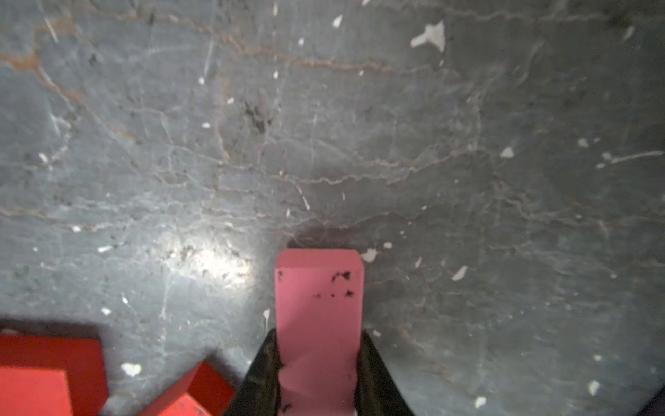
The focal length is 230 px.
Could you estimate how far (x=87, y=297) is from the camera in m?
0.096

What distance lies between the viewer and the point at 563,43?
0.077 metres

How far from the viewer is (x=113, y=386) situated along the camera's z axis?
4.13 inches

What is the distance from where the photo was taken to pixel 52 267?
9.3 cm

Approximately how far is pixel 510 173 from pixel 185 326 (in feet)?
0.462

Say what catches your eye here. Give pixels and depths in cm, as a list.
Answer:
- light pink block [318,306]: 8.5 cm

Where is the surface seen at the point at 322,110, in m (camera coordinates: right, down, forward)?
(0.001, -0.032, 0.082)

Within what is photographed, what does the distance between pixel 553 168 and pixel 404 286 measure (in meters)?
0.068

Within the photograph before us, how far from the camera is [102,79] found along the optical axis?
0.259ft

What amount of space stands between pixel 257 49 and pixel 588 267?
14.7 centimetres

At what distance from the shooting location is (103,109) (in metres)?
0.081

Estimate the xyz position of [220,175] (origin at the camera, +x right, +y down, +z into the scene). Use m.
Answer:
(-0.037, -0.011, 0.086)

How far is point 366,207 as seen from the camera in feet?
0.291

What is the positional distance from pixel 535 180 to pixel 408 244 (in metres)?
0.051

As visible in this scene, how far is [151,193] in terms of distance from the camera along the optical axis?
87mm
